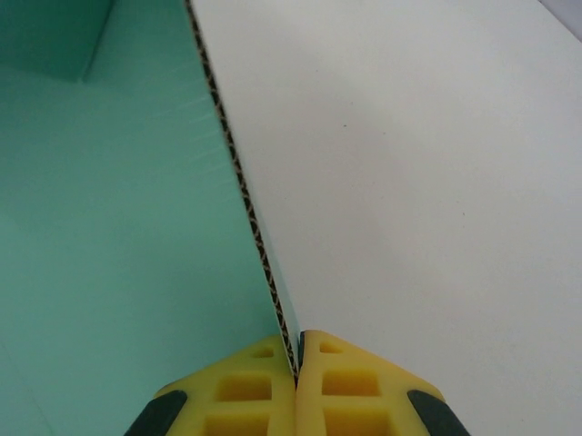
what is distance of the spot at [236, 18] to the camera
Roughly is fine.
231 mm
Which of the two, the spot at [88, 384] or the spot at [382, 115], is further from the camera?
the spot at [382, 115]
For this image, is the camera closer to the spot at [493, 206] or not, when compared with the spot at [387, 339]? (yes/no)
no
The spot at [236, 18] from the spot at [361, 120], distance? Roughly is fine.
105 mm
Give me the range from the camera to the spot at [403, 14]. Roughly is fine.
267 mm
